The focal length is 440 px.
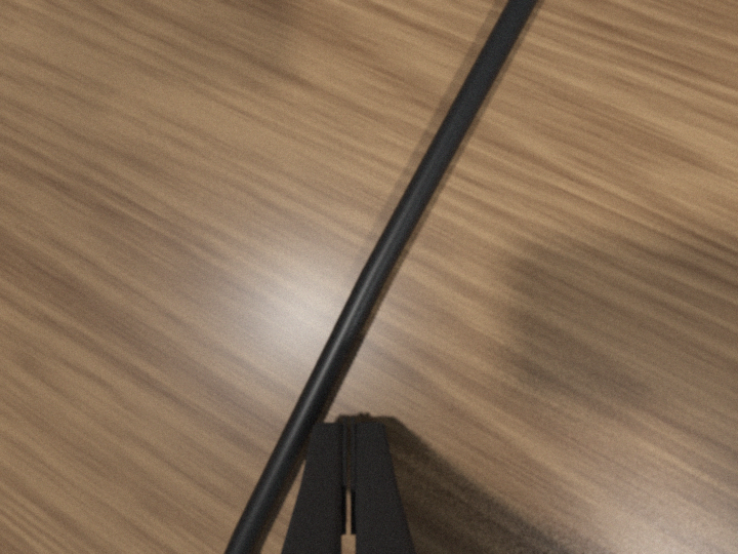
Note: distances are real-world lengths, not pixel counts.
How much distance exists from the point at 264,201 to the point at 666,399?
0.338 feet

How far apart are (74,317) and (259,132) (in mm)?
70

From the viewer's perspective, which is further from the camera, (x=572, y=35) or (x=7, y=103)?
(x=7, y=103)

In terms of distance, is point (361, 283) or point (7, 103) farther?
point (7, 103)

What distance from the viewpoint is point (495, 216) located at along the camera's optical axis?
0.104m

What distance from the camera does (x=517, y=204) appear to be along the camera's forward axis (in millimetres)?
104

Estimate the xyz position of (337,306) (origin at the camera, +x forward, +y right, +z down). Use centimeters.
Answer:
(10.8, -0.8, 0.7)

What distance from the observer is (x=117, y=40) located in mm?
124

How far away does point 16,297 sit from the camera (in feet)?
0.401

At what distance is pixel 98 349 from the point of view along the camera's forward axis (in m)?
0.117

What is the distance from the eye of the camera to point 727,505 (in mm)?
92

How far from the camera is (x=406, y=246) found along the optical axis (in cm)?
10.7

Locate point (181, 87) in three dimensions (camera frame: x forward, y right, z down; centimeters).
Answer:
(12.0, -5.1, -5.1)

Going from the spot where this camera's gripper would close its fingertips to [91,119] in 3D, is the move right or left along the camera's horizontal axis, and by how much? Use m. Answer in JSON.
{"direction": "left", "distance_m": 0.073}

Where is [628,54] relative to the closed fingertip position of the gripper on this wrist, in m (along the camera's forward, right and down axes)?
(0.002, 0.065, -0.089)

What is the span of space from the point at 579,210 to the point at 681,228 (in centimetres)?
2.1

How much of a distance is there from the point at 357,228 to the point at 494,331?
1.61 inches

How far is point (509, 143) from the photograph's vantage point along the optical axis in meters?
0.105

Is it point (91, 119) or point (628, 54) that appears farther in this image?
point (91, 119)

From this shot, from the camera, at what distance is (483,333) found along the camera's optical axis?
0.102m

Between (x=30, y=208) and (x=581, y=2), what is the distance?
0.504 feet

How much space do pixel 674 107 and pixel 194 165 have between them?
0.384ft

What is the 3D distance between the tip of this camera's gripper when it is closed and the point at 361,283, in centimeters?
3.6

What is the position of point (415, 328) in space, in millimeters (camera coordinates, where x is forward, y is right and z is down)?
(105, 11, 12)
